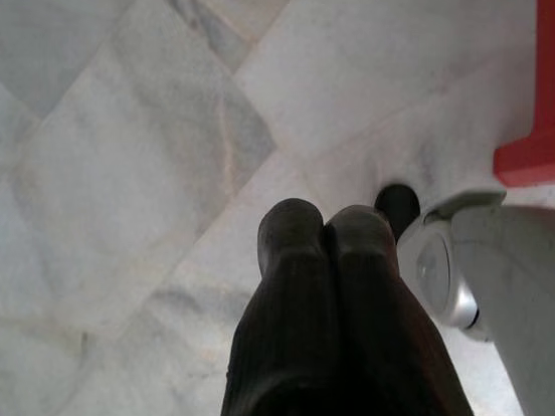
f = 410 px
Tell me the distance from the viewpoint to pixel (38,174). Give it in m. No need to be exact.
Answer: 0.71 m
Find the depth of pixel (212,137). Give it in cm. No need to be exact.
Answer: 65 cm
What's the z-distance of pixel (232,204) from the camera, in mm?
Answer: 659 mm
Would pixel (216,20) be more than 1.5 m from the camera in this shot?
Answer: nope
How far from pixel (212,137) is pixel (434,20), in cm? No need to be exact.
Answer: 37 cm
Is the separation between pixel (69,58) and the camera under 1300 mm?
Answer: yep
